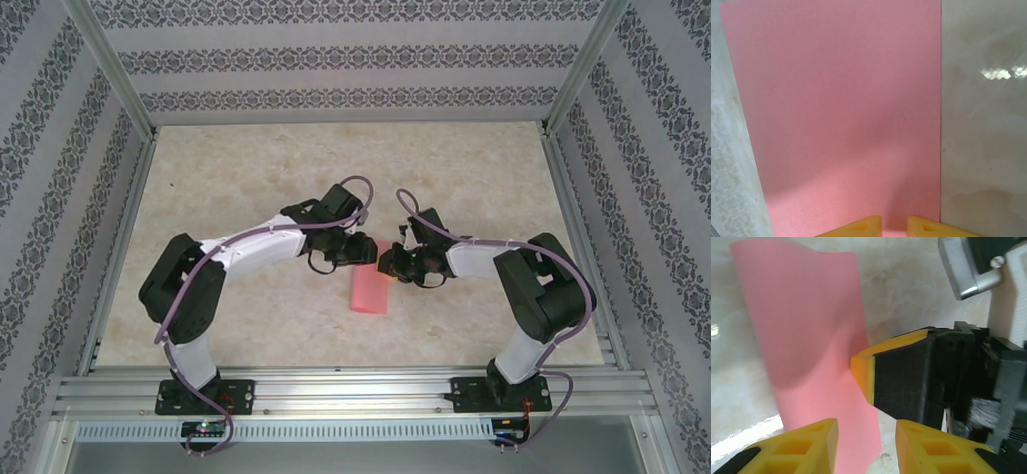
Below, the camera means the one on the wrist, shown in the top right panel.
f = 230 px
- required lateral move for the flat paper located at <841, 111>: Left.
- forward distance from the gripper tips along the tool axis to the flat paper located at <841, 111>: 2.3 cm.
